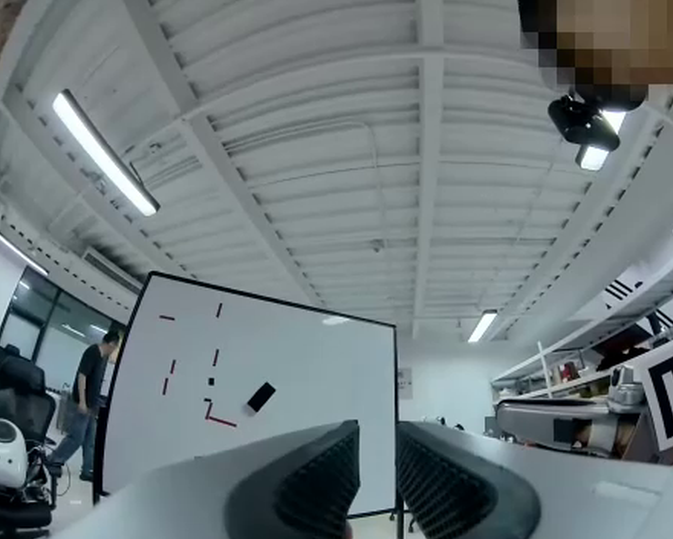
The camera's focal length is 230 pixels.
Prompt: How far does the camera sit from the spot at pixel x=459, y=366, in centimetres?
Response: 364.3 centimetres.

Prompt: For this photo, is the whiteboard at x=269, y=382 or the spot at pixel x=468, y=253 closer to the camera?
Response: The whiteboard at x=269, y=382.

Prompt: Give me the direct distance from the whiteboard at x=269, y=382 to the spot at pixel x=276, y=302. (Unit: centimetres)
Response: 34.5 centimetres.

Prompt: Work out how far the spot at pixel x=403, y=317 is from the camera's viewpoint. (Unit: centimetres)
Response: 377.8 centimetres.

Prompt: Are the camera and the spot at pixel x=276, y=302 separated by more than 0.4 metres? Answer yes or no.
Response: Yes.

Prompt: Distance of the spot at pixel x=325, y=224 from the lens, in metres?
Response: 2.291 metres.

